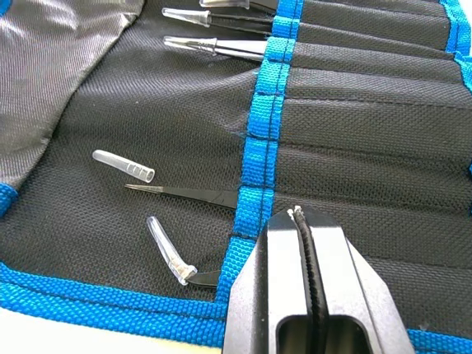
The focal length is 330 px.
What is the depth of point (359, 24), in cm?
14.9
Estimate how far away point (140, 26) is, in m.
0.15
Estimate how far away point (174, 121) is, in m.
0.12
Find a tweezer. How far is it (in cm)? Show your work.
Location: (250, 49)
Edge pixels: (170, 46), (265, 51)
Size in the image = √((265 - 170)² + (51 - 46)²) = 95 px
Real size ≈ 4.3 cm
Depth = focal length × real size / size in the image = 330 × 4.3 / 95 = 14.9 cm
